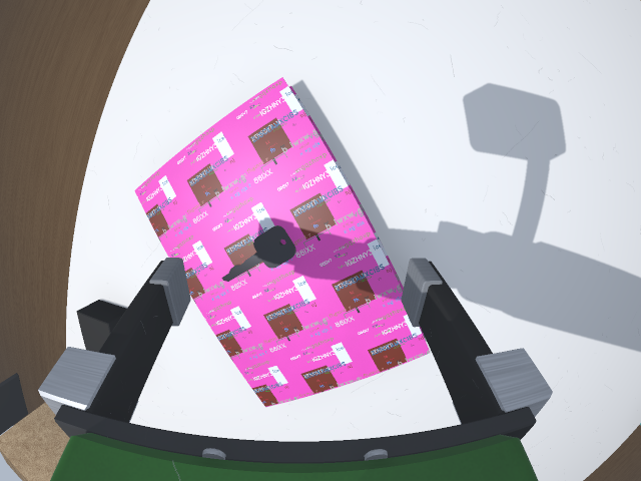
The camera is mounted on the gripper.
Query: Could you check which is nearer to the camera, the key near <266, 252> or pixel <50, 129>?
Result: The closer one is the key near <266, 252>.
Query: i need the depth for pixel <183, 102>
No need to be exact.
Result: About 20 cm from the camera.
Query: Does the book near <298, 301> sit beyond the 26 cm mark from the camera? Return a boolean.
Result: false
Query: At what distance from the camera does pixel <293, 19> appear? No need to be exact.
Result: About 17 cm.
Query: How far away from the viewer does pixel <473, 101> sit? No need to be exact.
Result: Around 17 cm.
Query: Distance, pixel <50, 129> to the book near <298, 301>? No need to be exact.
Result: My estimate is 156 cm.
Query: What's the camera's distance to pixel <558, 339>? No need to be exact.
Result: I'd estimate 19 cm.
